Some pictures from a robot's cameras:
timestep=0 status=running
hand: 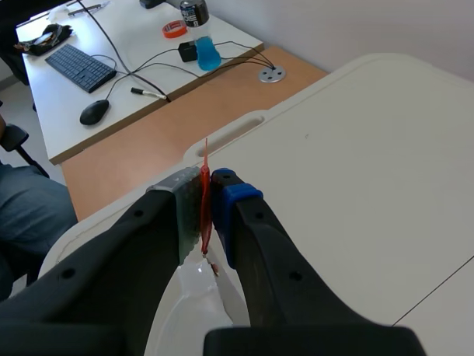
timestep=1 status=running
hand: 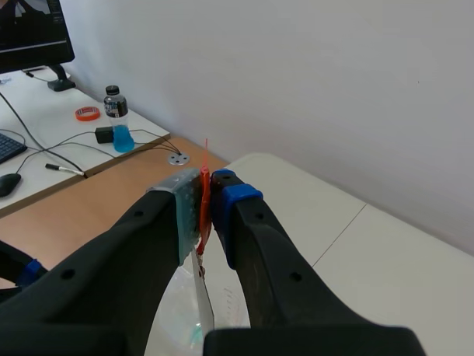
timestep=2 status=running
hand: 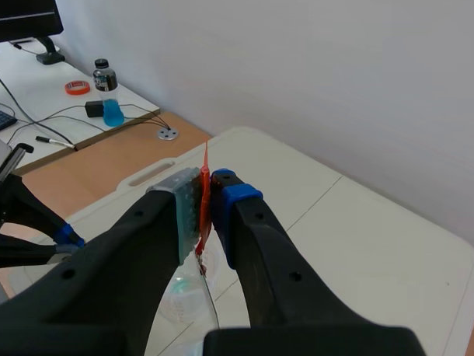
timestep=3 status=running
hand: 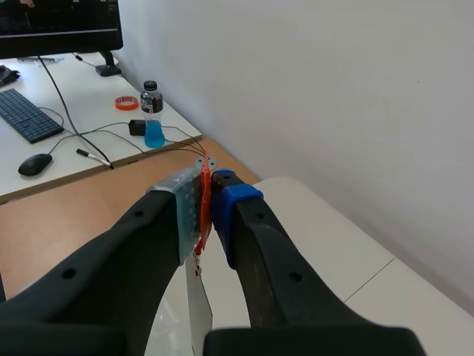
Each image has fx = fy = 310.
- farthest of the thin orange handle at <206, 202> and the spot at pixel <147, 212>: The thin orange handle at <206, 202>.
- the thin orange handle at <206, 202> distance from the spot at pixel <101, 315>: 2.6 in.
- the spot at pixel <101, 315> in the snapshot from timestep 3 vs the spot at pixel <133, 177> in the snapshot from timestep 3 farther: The spot at pixel <133, 177> in the snapshot from timestep 3.
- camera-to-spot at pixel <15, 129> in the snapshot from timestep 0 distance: 41.0 in.
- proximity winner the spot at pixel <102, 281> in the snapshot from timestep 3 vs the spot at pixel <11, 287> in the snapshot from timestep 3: The spot at pixel <102, 281> in the snapshot from timestep 3.
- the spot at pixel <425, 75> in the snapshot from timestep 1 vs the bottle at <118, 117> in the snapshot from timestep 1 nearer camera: The spot at pixel <425, 75> in the snapshot from timestep 1.
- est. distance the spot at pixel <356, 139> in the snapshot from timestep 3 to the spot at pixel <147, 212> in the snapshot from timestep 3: 25.0 in.
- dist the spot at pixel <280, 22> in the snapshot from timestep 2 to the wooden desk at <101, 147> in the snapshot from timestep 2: 26.7 in.
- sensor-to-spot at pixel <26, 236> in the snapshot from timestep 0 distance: 37.8 in.
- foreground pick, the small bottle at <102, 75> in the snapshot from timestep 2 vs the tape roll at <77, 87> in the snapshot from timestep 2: The small bottle.
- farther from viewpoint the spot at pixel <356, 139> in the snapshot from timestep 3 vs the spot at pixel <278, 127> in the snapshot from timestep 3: The spot at pixel <278, 127> in the snapshot from timestep 3.
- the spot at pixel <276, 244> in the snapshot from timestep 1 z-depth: 3.0 in.
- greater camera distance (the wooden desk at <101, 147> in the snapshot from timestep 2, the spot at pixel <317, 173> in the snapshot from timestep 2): The wooden desk at <101, 147> in the snapshot from timestep 2.
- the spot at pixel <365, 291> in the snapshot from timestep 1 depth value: 17.5 in.
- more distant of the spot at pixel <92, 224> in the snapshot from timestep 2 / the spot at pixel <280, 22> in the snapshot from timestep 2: The spot at pixel <280, 22> in the snapshot from timestep 2.
